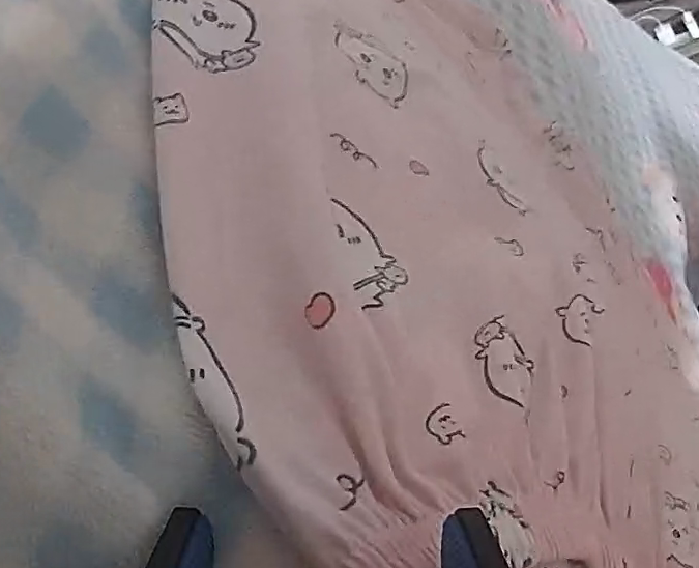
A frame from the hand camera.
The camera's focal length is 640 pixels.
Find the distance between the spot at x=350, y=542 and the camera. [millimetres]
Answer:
120
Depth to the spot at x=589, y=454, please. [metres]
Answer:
0.222
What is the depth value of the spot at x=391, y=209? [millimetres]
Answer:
194
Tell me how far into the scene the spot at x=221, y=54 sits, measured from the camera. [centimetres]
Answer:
16.9
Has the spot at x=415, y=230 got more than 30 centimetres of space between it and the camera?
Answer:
no
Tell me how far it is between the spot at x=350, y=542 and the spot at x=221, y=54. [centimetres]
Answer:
13.1
